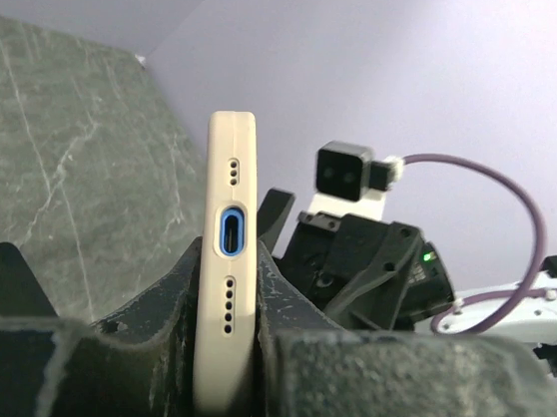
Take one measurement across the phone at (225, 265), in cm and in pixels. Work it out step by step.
Physical size ≈ 1.2 cm
Opposite edges: (200, 265), (255, 267)
Size in pixels = sqrt((255 - 200)^2 + (267 - 265)^2) = 55 px
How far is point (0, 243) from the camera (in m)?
0.418
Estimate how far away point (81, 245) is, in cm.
50.6
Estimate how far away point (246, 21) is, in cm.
87.8
